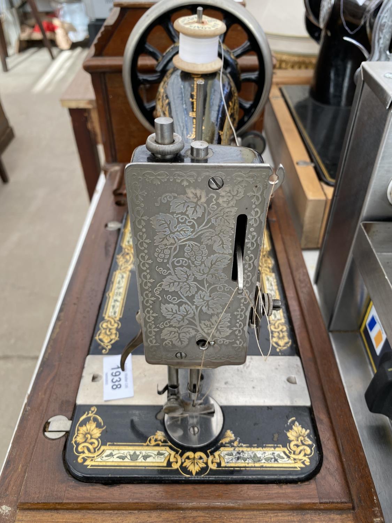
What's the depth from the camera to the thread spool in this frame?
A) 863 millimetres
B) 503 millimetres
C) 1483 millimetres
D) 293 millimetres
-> B)
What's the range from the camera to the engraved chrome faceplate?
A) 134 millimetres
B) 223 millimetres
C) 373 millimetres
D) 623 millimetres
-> C)
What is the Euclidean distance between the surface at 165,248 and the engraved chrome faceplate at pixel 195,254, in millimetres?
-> 17 millimetres.
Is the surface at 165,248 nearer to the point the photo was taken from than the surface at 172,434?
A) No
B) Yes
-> B)
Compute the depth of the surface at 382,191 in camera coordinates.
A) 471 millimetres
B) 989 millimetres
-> A)
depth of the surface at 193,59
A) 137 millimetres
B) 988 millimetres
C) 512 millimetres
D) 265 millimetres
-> C)
